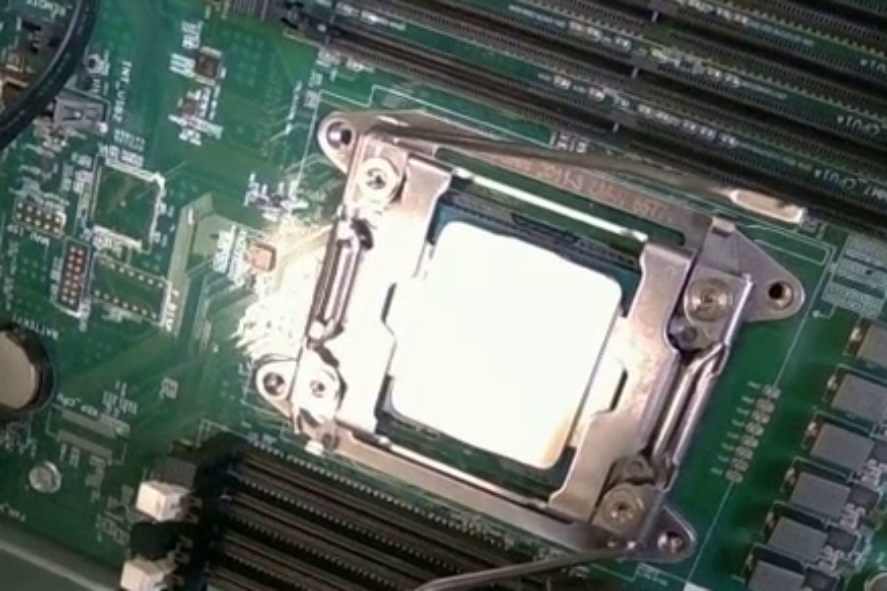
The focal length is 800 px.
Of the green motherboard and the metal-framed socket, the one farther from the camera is the green motherboard.
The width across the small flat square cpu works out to 43 millimeters.
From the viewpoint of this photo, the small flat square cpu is 160 millimeters away.
